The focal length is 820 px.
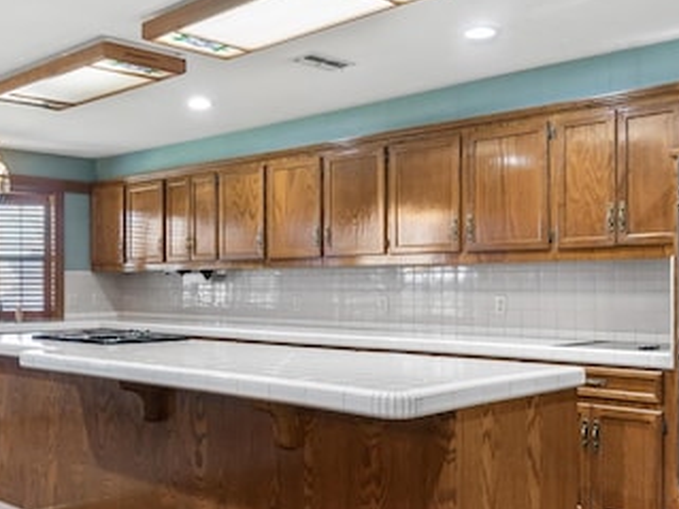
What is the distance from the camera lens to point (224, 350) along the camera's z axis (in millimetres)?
3772

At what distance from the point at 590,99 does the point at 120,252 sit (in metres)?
4.49

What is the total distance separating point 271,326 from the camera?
623cm

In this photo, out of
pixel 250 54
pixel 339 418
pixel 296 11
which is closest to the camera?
pixel 339 418

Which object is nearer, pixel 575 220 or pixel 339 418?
pixel 339 418

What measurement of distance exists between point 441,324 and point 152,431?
2386mm

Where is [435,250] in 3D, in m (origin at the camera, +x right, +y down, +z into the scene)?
(0.57, -0.02, 4.98)

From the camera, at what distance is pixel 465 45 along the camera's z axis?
4.17 m

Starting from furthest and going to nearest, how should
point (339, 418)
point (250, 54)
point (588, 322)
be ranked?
point (588, 322)
point (250, 54)
point (339, 418)

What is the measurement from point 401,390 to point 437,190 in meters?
2.85

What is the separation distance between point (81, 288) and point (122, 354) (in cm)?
431

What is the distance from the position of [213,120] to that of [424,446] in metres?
3.97

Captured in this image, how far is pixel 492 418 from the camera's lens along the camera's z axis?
2.61 m

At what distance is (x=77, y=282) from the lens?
295 inches

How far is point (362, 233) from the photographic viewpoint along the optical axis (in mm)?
5374

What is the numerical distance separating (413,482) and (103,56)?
8.29 ft

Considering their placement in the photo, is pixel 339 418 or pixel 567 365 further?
pixel 567 365

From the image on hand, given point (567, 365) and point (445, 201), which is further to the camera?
point (445, 201)

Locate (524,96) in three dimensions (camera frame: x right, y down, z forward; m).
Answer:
(1.03, -0.88, 4.67)

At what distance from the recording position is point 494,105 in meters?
4.80

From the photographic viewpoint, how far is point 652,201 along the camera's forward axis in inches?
161

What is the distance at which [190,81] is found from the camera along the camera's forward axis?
4.80m

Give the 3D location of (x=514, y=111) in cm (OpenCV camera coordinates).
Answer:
(96, -79, 463)
